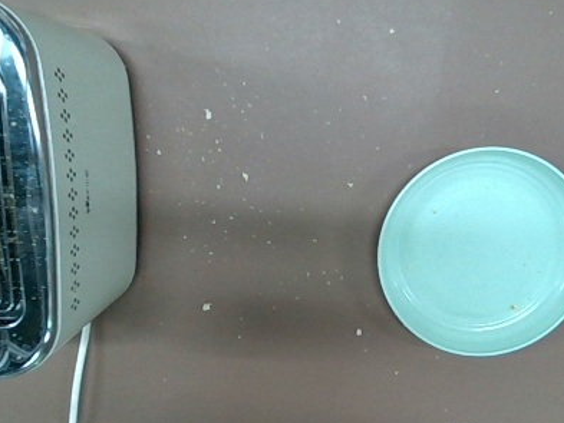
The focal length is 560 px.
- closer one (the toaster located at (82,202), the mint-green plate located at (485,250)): toaster
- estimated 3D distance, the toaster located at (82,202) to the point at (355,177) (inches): 9
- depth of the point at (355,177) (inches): 20
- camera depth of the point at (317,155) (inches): 20
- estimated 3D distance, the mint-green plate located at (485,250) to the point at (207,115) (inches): 11
